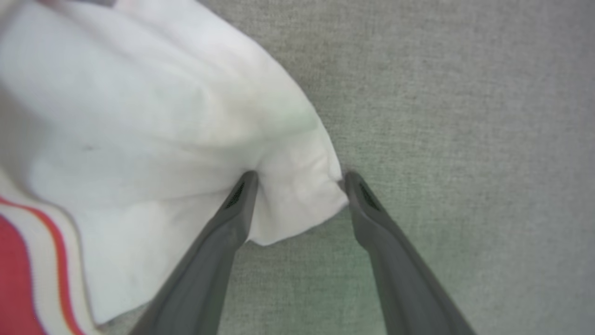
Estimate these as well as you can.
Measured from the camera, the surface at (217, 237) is 7.3 cm away.
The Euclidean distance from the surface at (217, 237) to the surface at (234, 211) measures 1.2 cm.
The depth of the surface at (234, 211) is 8.2 cm.
